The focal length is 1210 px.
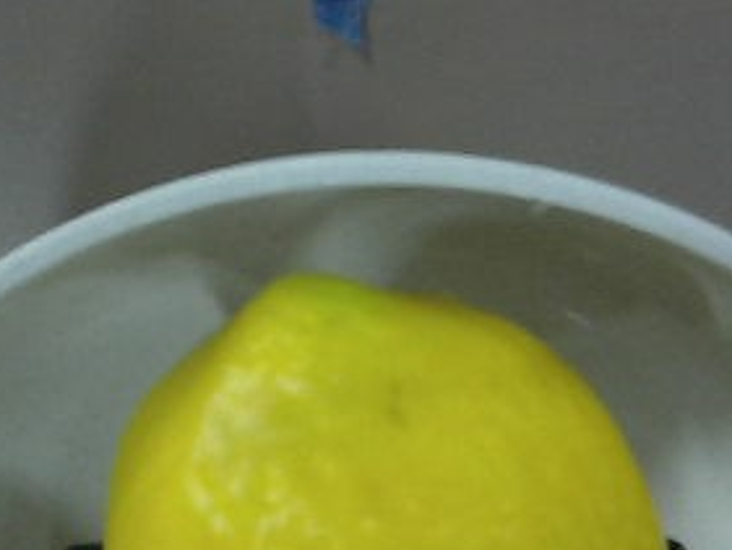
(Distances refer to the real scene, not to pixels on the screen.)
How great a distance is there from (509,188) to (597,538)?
0.210 ft

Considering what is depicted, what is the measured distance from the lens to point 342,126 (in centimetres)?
19.1

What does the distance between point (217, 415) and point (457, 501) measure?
28mm

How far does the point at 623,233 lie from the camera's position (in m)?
0.188

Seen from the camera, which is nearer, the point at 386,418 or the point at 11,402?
the point at 386,418

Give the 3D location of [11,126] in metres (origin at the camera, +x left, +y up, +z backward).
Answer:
(0.057, 0.024, -0.190)

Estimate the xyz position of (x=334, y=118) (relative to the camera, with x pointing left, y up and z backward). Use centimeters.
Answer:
(0.5, 2.5, -19.0)

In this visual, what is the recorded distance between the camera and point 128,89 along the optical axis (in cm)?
18.8

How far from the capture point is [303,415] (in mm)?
135

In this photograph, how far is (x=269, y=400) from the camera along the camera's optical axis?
5.39 inches

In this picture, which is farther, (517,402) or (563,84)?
(563,84)

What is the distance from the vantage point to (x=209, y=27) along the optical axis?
0.186m

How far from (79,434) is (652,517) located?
0.089 meters

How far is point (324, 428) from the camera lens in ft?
0.441

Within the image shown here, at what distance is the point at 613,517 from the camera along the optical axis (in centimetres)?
13.9

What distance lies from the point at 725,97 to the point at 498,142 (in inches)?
1.40

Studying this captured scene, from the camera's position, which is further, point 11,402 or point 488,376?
point 11,402

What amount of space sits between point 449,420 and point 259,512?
24 millimetres

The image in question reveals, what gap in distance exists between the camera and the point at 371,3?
0.611 ft

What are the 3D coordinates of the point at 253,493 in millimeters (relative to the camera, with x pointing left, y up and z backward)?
(12, -23, -131)

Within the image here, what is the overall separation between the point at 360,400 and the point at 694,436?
0.082 m
